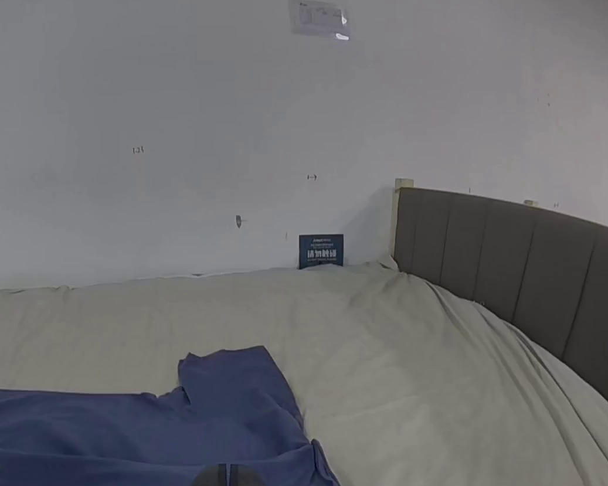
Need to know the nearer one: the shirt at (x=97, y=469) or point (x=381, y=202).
The shirt at (x=97, y=469)
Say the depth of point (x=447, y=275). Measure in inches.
36.1 inches
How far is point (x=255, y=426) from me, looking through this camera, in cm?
38.1 centimeters
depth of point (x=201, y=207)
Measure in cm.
114.1 centimeters
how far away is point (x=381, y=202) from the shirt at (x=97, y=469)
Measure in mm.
1260 millimeters
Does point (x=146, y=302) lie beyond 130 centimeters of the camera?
No
